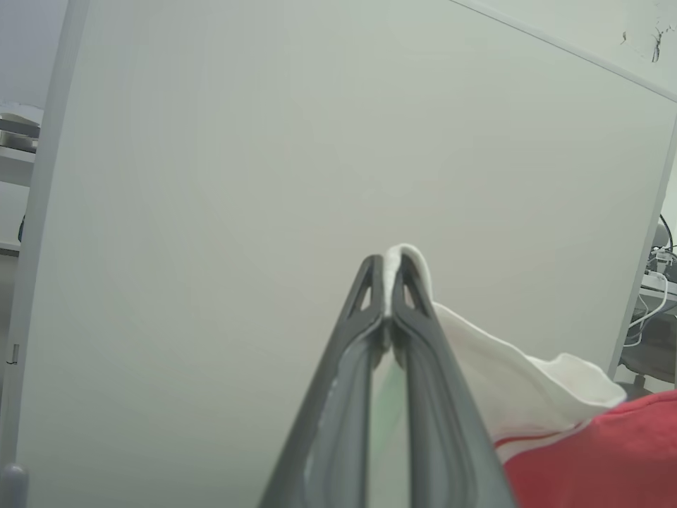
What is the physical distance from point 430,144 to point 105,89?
50.4 cm

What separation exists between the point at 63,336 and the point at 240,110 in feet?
1.411

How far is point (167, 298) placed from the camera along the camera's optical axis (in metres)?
0.557

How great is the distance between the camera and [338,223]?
0.583m

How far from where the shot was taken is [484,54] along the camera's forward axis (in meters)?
0.582

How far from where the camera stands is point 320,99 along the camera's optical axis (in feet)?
1.813

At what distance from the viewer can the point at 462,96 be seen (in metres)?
0.587

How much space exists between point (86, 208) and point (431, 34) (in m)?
0.610

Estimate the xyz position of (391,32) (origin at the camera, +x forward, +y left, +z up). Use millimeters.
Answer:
(554, -88, 371)

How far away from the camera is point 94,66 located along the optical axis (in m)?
0.502

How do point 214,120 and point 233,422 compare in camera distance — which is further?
point 233,422

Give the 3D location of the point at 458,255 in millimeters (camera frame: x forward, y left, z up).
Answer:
(626, -224, -2)

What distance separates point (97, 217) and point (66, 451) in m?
0.374

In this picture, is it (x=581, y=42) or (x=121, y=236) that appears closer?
(x=121, y=236)

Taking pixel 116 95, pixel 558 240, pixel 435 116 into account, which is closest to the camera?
pixel 116 95

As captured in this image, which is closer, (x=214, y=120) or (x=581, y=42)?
(x=214, y=120)

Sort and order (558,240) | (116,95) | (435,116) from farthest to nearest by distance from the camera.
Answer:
(558,240), (435,116), (116,95)

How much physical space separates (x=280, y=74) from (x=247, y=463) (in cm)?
65.2

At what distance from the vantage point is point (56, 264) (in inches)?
20.78

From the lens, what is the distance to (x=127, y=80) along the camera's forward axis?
0.511 meters

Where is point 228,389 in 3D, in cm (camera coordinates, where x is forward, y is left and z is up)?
(59.1, 18.0, -22.2)

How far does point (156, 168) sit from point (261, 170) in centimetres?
15.0

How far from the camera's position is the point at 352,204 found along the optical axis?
0.583 m
